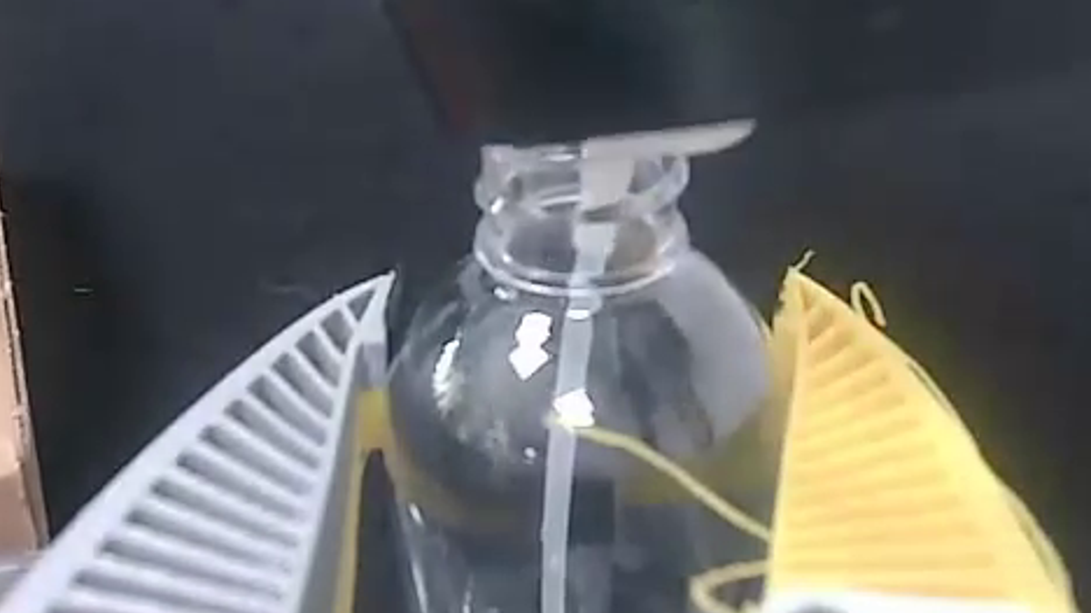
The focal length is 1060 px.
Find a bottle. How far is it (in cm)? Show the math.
Position in the image: (583, 329)
Edge pixels: (391, 446), (761, 424)
Size in pixels = sqrt((761 - 391)^2 + (446 - 424)^2) = 371 px
Real size: about 3.9 cm
Distance from the camera = focal length * real size / size in pixels = 1060 * 3.9 / 371 = 11.1 cm
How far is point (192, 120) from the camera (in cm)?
38.1
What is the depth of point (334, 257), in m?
0.331
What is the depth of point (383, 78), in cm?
42.2
